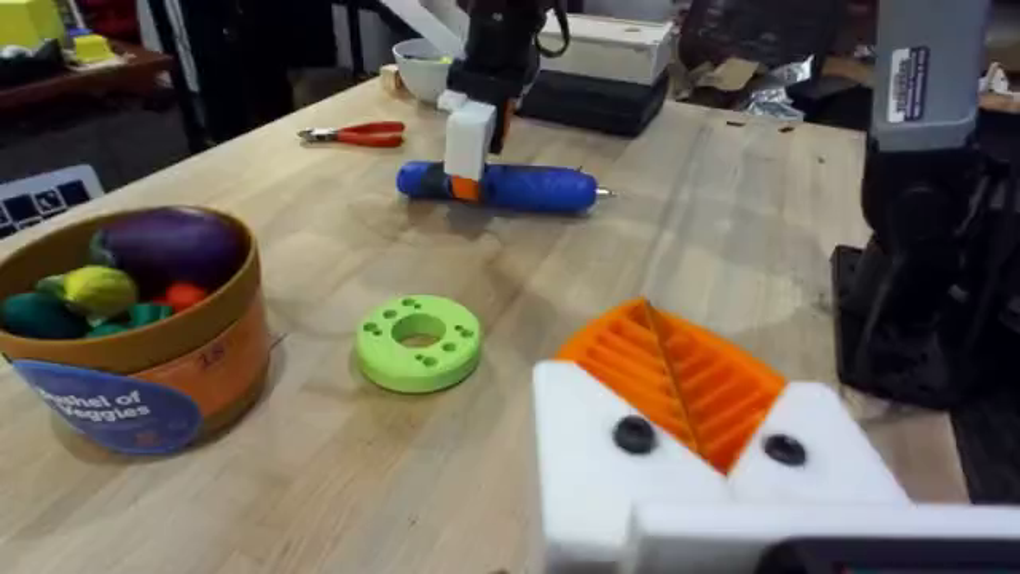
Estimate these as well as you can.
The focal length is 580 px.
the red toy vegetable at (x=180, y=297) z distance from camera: 35.3 cm.
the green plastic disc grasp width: 8.4 cm.
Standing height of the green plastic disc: 2.2 cm.
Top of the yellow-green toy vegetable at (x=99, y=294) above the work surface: 10.2 cm.
